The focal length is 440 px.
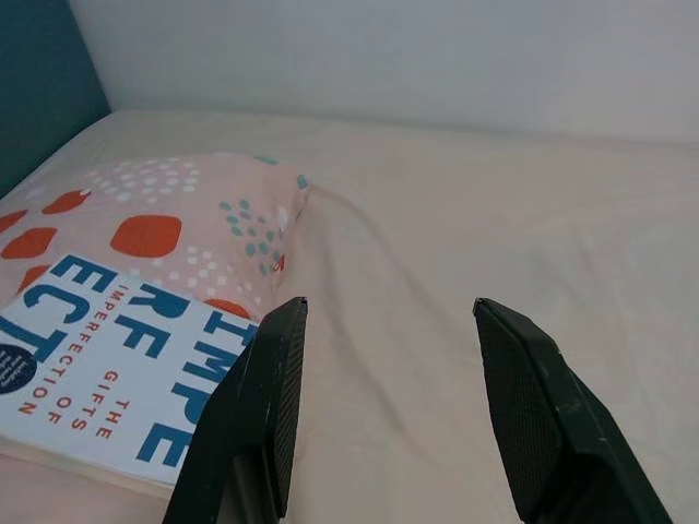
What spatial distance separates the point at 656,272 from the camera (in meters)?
0.582

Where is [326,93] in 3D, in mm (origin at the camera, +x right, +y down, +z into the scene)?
(-50, -317, 865)

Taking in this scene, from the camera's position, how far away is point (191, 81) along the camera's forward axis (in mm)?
886

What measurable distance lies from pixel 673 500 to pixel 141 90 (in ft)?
3.415

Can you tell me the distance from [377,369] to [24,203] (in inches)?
16.53

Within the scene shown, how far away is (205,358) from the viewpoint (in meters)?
0.315

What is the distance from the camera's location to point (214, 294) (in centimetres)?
37.7

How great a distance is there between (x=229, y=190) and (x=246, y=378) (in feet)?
1.479

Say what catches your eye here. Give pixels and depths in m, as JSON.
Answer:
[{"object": "book", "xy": [99, 371], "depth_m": 0.282}]

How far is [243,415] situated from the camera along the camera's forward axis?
0.070 meters

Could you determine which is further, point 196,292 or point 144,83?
point 144,83

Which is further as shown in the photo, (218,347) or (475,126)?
(475,126)

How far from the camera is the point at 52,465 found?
0.256m

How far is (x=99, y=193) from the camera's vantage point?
46.1cm

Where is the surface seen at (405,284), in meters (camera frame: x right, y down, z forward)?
(0.068, 0.036, 0.562)

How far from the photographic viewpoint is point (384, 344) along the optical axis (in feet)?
1.619

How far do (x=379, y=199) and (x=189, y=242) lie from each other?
354 millimetres

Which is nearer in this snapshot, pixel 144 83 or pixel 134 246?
pixel 134 246
